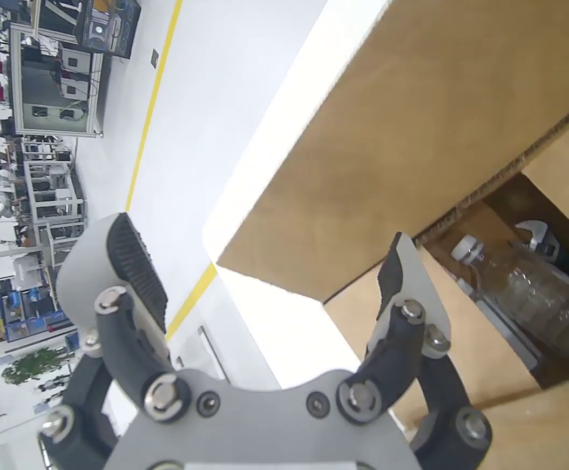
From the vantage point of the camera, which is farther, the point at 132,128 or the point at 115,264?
the point at 132,128

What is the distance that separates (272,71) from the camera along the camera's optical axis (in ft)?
3.901

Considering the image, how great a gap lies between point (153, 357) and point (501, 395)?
23.2cm

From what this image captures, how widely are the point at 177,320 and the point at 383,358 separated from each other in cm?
259.6

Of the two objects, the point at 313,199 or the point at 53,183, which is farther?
the point at 53,183

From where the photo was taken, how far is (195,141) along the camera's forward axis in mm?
1691

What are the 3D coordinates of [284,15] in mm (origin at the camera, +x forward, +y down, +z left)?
(1088, -990, -3)

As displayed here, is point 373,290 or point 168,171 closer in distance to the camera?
point 373,290

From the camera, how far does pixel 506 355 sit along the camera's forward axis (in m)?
0.178

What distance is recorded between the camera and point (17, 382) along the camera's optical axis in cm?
436.0

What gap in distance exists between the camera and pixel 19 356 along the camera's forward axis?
4.617 m

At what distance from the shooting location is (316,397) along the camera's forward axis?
0.063 m

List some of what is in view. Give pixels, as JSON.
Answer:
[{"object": "clear bottle", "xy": [540, 287]}]

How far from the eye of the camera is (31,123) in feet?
8.052

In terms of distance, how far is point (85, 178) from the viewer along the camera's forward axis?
3.938 m

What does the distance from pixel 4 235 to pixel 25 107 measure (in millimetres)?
3142

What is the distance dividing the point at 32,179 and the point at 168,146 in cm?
386.7

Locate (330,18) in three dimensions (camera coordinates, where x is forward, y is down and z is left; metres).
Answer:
(0.363, -0.322, -0.070)
